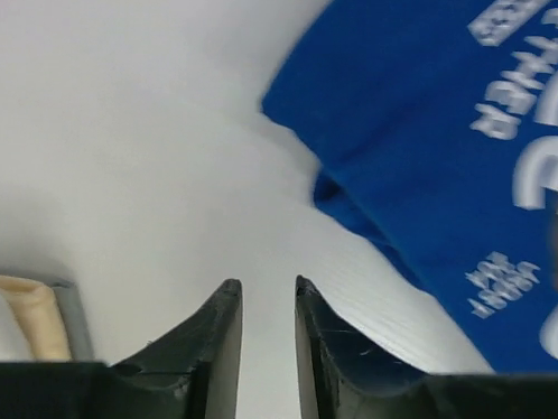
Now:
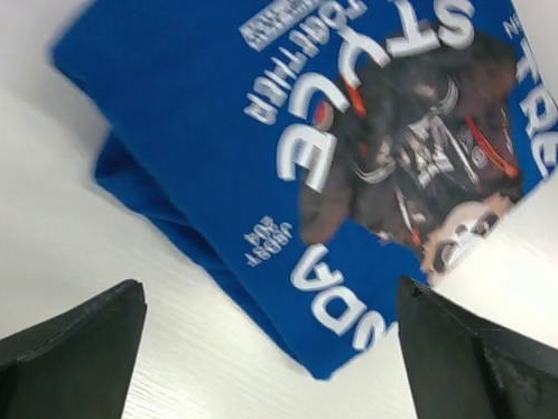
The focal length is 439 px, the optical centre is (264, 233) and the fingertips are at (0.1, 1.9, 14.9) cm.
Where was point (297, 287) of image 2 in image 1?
[552, 354]
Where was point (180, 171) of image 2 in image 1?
[394, 202]
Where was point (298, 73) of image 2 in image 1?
[556, 65]
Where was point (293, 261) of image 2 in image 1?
[540, 314]
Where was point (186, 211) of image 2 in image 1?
[395, 242]
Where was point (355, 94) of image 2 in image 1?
out of view
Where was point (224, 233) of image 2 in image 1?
[439, 271]
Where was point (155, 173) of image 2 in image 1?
[361, 204]
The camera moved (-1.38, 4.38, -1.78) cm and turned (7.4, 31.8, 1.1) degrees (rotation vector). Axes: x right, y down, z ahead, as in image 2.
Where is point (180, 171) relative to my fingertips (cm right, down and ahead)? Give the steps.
Same point in image 1: (394, 202)
Lens distortion: small
Without the rotation = (394, 202) rotated by (-7.4, -31.8, -1.1) degrees = (143, 260)
Parallax in y = 260 − 171 = 89 px
Pixels from centre = 260 − 233 = 27 px
Depth = (focal length × move down − pixels from centre × move ahead) / parallax = (439 × 4.38 − 27 × (-1.78)) / 89 = (1922.82 − (-48.06)) / 89 = 1970.88 / 89 = 22.1 cm
Right of the camera = (x − centre x) × depth / focal length = (180 − 264) × 22.1 / 439 = -4.2 cm
Down from the camera = (y − centre y) × depth / focal length = (171 − 233) × 22.1 / 439 = -3.1 cm
Offset = (right, down, depth) − fingertips = (-4.2, -3.1, 22.1) − (0.1, 1.9, 14.9) = (-4.3, -5.0, 7.2) cm
Would the fingertips close on that exact spot? no
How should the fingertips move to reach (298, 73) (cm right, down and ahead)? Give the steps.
Same point in image 1: (556, 65)
Lens distortion: small
Without the rotation = (556, 65) rotated by (-7.4, -31.8, -1.1) degrees = (271, 147)
Parallax in y = 147 − 73 = 74 px
Pixels from centre = 147 − 233 = -86 px
Depth = (focal length × move down − pixels from centre × move ahead) / parallax = (439 × 4.38 − (-86) × (-1.78)) / 74 = (1922.82 − 153.08) / 74 = 1769.74 / 74 = 23.9 cm
Right of the camera = (x − centre x) × depth / focal length = (298 − 264) × 23.9 / 439 = 1.9 cm
Down from the camera = (y − centre y) × depth / focal length = (73 − 233) × 23.9 / 439 = -8.7 cm
Offset = (right, down, depth) − fingertips = (1.9, -8.7, 23.9) − (0.1, 1.9, 14.9) = (1.8, -10.6, 9.0) cm
Would the fingertips close on that exact spot? no
